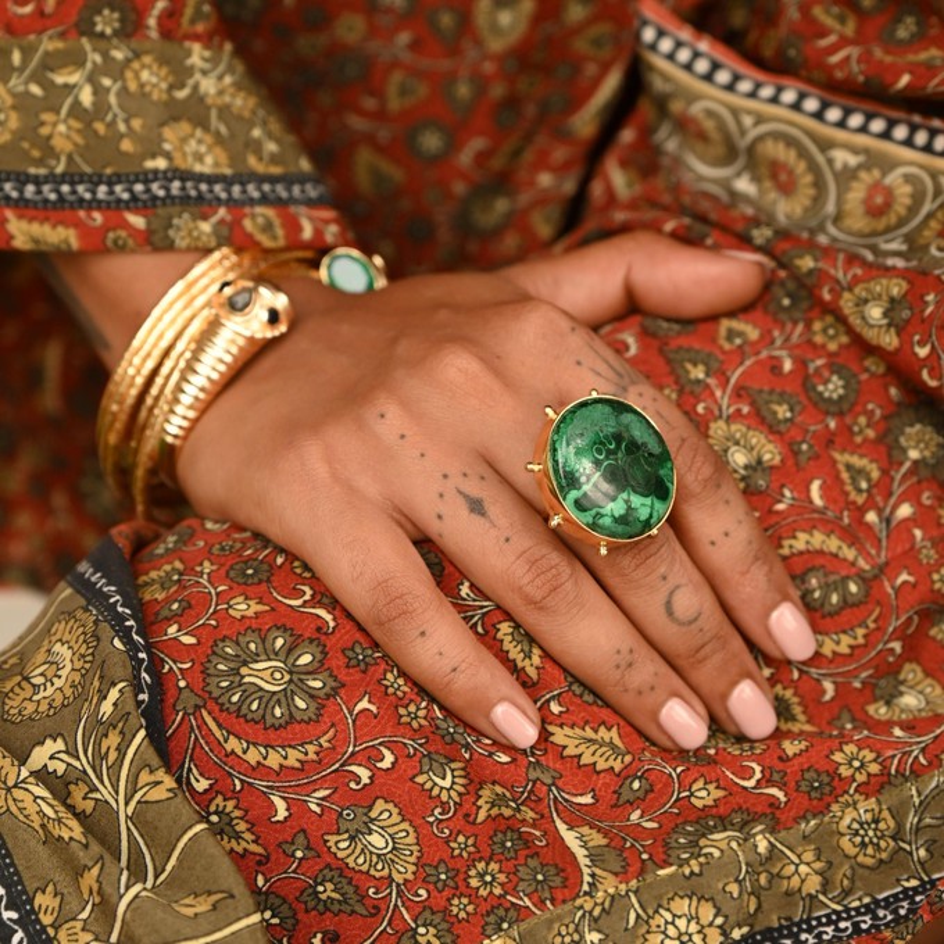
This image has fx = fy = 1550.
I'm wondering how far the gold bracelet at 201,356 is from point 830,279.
It's about 13.1 centimeters.
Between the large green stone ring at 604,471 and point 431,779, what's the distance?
About 6.4 centimeters, straight-line.
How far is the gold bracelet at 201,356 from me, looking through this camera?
32.1 centimeters, roughly.
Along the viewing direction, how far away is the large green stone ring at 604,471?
Estimated at 28.4 centimeters.
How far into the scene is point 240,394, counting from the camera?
It's about 32.3 centimeters away.
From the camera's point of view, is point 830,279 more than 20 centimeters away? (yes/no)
yes
